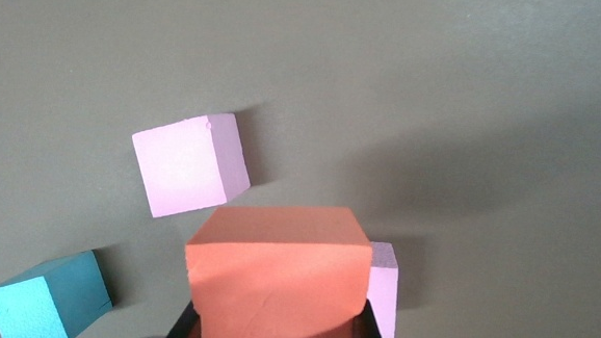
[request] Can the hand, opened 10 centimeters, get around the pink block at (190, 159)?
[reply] Yep
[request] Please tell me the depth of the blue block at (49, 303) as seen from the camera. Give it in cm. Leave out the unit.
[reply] 31.8
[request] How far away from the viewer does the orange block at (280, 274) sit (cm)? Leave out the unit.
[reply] 13.3
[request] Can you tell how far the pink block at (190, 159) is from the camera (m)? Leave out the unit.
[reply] 0.285
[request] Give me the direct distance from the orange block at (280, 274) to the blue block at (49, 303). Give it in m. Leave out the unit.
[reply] 0.278
